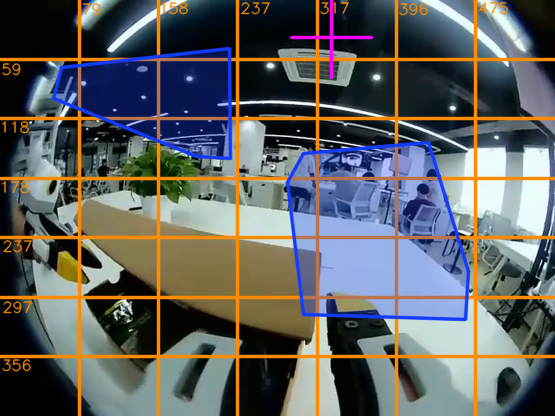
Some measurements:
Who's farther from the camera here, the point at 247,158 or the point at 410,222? It would be the point at 247,158.
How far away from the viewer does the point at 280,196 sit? About 352 centimetres.
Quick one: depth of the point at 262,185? Maybe 330 centimetres.
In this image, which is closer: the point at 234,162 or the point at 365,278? The nearer one is the point at 365,278.
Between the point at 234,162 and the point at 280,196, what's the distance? Looks like 261 centimetres.
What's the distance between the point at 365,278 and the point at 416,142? 603 centimetres or so.
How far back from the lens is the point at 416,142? Maybe 452 centimetres.
